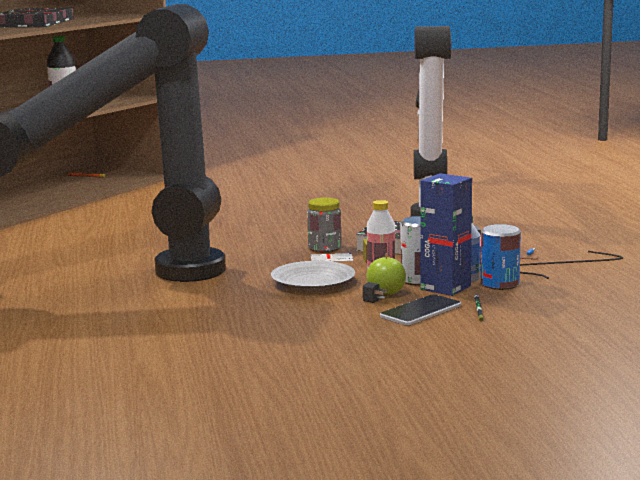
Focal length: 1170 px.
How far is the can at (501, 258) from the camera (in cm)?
221.4
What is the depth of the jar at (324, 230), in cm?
247.0
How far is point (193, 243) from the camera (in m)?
2.315
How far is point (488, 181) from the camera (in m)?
3.081
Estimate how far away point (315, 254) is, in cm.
246.5
